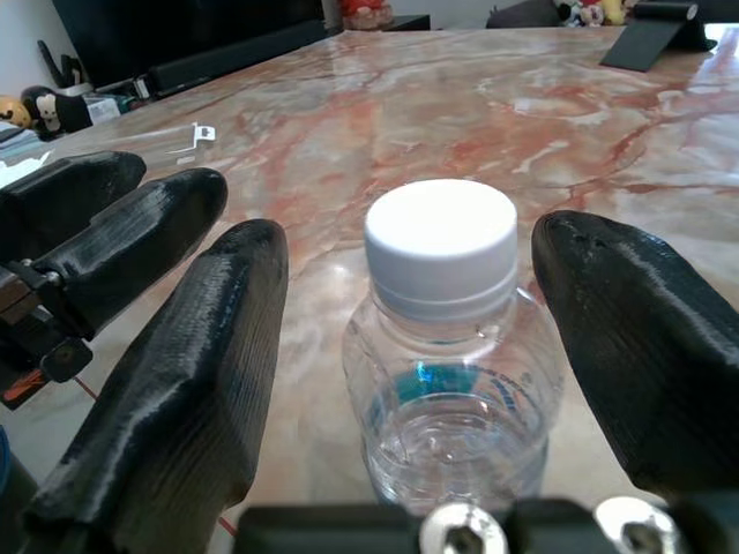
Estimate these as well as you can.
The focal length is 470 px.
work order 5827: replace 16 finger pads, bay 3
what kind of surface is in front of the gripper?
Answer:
a glossy, marble-patterned tabletop
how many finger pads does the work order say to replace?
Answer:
it says to replace 16 finger pads.
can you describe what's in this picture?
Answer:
a black robotic gripper is positioned around a small clear bottle with a white cap on a shiny marbled table, with a dark screen and some plush toys in the background.
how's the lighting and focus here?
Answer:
bright daylight with some glare, slightly soft focus
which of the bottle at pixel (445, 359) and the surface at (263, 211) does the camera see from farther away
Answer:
My answer is the surface at (263, 211).
